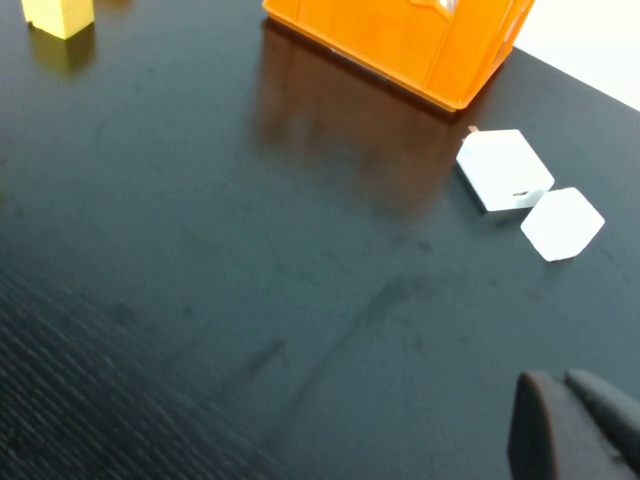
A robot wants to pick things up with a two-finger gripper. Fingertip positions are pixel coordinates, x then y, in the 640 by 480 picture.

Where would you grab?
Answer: [[496, 225], [611, 241]]

